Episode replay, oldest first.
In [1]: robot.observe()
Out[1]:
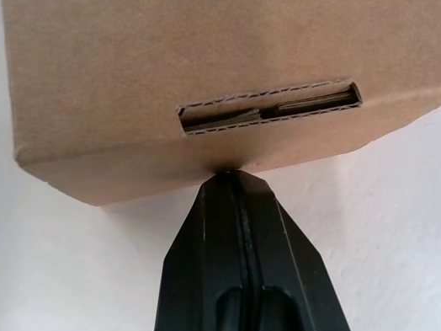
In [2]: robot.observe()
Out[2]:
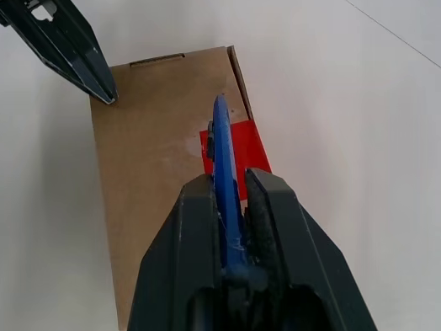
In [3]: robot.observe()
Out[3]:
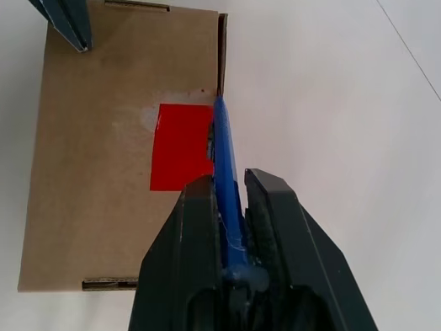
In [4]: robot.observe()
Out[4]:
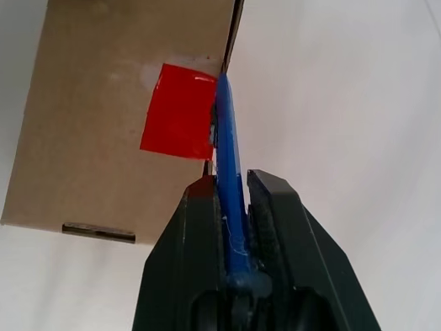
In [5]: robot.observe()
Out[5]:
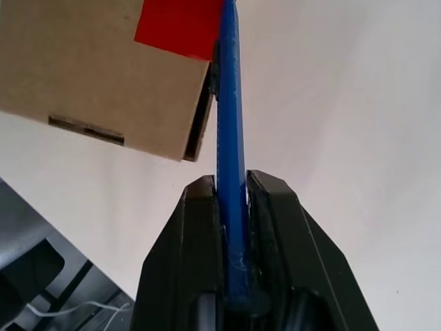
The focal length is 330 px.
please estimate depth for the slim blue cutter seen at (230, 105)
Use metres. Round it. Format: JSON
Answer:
{"value_m": 0.09}
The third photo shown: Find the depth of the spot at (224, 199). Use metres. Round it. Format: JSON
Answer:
{"value_m": 0.08}
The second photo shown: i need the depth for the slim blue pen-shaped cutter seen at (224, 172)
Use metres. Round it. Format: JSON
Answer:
{"value_m": 0.09}
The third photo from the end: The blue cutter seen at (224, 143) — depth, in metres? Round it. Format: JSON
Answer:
{"value_m": 0.10}
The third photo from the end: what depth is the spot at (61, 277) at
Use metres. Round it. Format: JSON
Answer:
{"value_m": 0.12}
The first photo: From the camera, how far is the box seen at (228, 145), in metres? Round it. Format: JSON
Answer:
{"value_m": 0.07}
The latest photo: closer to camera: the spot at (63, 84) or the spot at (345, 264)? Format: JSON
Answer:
{"value": "spot at (345, 264)"}
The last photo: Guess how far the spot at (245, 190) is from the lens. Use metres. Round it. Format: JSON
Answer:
{"value_m": 0.08}
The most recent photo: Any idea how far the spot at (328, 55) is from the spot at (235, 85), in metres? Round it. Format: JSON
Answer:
{"value_m": 0.13}
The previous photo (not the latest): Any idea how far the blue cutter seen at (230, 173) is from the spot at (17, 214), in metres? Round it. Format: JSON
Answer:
{"value_m": 0.09}
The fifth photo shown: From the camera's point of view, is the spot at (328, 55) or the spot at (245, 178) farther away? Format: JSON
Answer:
{"value": "spot at (328, 55)"}
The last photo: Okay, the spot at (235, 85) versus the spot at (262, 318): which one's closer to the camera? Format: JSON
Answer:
{"value": "spot at (262, 318)"}
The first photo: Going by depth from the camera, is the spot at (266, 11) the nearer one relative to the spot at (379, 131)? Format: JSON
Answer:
{"value": true}
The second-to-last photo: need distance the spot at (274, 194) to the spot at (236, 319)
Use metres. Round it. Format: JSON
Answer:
{"value_m": 0.03}
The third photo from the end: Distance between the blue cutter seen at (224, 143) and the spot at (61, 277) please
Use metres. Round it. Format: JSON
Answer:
{"value_m": 0.08}
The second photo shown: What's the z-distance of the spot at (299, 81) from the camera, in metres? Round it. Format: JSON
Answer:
{"value_m": 0.26}
